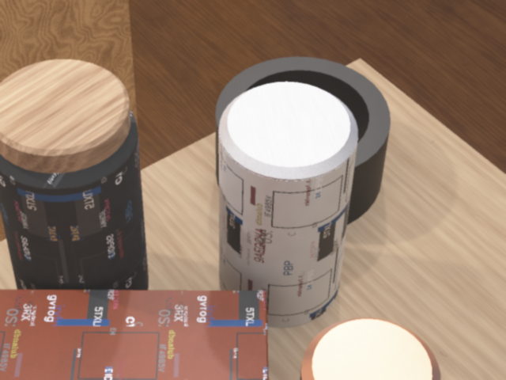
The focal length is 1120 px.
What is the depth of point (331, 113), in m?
0.533
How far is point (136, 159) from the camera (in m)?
0.528
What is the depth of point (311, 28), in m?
2.077
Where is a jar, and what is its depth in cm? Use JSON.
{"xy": [71, 179], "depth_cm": 50.1}
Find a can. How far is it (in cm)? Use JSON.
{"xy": [285, 197], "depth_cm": 51.8}
